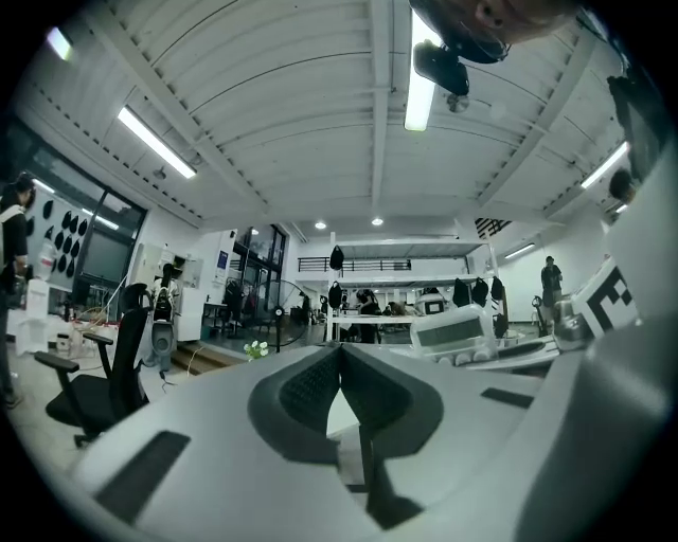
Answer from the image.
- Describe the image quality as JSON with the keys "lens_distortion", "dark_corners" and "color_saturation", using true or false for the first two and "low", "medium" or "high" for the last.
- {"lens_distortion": true, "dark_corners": true, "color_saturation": "low"}
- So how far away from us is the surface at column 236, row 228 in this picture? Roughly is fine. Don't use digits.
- Two hundred ninety-three centimetres
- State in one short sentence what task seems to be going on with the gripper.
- The gripper seems to be idle or being set up, as its fingers aren't clearly holding anything.
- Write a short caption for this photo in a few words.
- Fisheye gripper view of a busy workshop
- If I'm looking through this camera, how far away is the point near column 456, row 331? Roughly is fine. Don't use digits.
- Fifteen centimetres
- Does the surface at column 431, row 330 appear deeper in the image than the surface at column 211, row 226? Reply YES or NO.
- NO
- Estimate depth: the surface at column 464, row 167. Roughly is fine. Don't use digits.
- One hundred sixty-five centimetres
